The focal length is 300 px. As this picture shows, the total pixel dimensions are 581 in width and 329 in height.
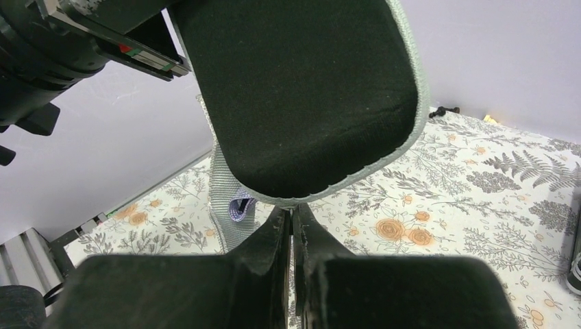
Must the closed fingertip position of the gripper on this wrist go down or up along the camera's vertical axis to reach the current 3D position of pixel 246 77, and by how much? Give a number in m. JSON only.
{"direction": "up", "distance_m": 0.051}

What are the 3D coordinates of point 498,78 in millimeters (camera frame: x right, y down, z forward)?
(396, -173, 566)

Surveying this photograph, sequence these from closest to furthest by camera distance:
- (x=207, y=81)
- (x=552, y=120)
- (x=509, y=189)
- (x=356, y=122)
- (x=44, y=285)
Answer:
1. (x=356, y=122)
2. (x=207, y=81)
3. (x=44, y=285)
4. (x=509, y=189)
5. (x=552, y=120)

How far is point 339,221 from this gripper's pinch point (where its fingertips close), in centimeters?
30.8

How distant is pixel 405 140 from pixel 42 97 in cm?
19.3

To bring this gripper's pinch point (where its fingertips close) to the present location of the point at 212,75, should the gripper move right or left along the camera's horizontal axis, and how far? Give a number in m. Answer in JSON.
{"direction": "left", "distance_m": 0.030}

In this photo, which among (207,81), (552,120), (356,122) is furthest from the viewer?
(552,120)

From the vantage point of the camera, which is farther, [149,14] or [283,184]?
[149,14]

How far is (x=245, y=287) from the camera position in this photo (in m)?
0.039

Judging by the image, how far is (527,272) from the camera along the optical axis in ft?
1.155

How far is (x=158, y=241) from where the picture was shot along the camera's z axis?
44.8 centimetres

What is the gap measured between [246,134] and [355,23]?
0.175ft

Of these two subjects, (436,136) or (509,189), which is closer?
(509,189)

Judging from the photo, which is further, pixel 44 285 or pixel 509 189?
pixel 509 189

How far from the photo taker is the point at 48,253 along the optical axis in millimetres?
470

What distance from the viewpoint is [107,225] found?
0.485 metres

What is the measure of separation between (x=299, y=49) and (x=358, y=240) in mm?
353

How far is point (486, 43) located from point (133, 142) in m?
0.697

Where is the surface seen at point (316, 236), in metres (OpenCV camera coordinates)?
(0.007, 0.022, 0.094)

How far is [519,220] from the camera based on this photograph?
1.346ft

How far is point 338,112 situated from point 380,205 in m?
0.389

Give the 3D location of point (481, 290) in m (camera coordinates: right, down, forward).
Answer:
(0.020, 0.013, 0.031)

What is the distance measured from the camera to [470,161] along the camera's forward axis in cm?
51.6

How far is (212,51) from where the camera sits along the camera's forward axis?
4.55 inches

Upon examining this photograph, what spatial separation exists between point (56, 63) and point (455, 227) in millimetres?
458

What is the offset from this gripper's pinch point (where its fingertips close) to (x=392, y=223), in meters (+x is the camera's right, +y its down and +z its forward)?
(0.145, 0.062, 0.281)

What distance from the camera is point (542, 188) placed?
0.451m
